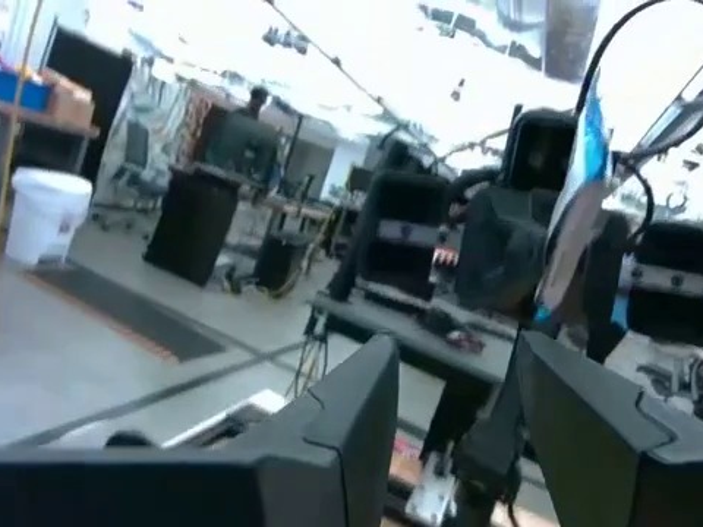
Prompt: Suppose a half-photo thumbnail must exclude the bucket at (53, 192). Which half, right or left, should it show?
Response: right

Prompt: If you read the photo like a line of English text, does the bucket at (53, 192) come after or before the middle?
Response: before

